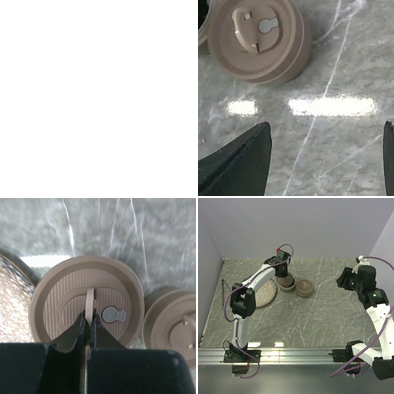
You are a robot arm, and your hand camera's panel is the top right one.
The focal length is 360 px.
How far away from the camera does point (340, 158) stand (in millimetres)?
430

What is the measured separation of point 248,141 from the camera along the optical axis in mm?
122

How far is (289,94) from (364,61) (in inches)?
4.17

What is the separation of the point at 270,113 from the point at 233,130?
59mm

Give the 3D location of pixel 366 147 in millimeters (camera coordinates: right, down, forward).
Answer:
(83, 58, 419)

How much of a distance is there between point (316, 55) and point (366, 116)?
103 mm

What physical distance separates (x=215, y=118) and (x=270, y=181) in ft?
0.390

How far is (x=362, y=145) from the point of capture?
1.383ft

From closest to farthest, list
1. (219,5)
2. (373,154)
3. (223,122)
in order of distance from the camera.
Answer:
(373,154) < (219,5) < (223,122)

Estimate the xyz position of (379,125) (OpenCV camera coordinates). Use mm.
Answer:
(98, 32, 415)

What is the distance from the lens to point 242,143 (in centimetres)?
12.0

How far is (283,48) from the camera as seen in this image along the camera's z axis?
1.359 ft

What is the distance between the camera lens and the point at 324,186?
1.426ft

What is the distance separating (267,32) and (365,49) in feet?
0.390

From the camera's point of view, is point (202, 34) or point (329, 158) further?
point (202, 34)

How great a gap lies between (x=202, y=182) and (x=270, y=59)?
1.107ft

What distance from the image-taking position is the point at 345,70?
44.1cm

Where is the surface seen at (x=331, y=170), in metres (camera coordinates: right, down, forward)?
(0.043, 0.087, 0.434)

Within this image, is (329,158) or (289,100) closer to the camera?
(329,158)

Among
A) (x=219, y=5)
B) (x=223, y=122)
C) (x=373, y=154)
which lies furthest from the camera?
(x=223, y=122)

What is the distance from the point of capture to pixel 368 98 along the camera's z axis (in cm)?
42.5

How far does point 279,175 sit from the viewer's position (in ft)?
1.513

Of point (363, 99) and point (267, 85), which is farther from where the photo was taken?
point (267, 85)
